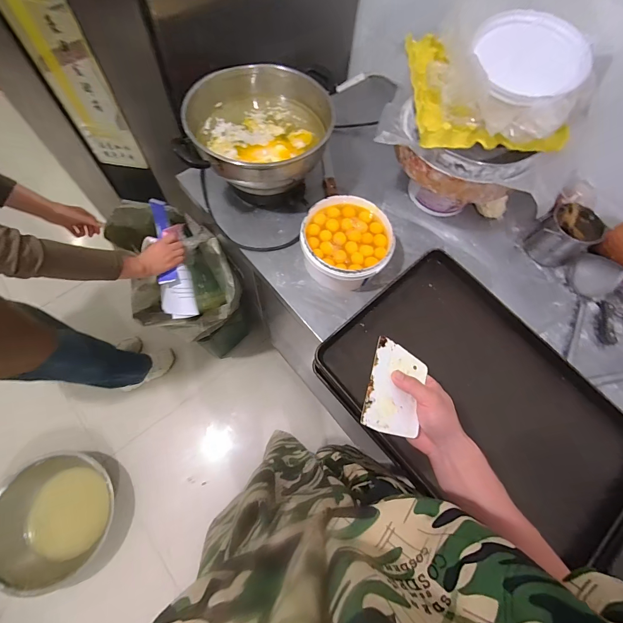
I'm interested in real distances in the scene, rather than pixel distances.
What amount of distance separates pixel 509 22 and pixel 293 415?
1.390 metres

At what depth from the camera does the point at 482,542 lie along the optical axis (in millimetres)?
251

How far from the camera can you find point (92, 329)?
169.1 cm

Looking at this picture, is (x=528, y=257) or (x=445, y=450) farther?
(x=528, y=257)

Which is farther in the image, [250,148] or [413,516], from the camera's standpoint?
[250,148]

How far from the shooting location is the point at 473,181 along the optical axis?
66.5 cm

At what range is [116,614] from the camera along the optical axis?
113.4 centimetres

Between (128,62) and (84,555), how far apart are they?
1577 millimetres

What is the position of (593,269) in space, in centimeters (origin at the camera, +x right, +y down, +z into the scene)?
(69.1, -10.3, 79.5)

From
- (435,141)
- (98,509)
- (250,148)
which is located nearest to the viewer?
(435,141)

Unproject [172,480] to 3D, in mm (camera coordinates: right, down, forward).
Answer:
(-549, 669, 1284)

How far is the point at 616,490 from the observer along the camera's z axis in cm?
60.1

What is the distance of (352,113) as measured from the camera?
47.97 inches

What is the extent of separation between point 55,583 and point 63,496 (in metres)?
0.289

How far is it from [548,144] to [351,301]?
49.4cm

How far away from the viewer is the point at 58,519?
50.02 inches

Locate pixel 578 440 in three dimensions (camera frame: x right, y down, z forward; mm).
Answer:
(520, 252, 632)

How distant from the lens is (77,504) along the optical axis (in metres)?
1.331

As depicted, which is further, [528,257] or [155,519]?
[155,519]

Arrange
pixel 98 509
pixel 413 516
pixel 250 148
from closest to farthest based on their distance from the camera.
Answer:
pixel 413 516 < pixel 250 148 < pixel 98 509

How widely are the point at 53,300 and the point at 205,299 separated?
104.5cm

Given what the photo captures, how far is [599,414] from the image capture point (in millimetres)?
640

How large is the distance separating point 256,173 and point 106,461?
1.265m
